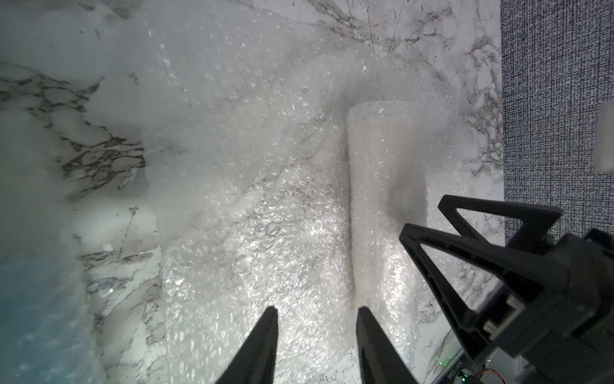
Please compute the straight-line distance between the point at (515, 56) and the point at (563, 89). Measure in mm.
105 millimetres
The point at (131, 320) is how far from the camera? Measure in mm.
142 millimetres
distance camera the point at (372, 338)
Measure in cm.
7.4 centimetres
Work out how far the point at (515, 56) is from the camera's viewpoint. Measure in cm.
43.7 centimetres
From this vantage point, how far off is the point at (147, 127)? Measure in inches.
5.5 inches
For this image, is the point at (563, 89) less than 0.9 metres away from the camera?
Yes
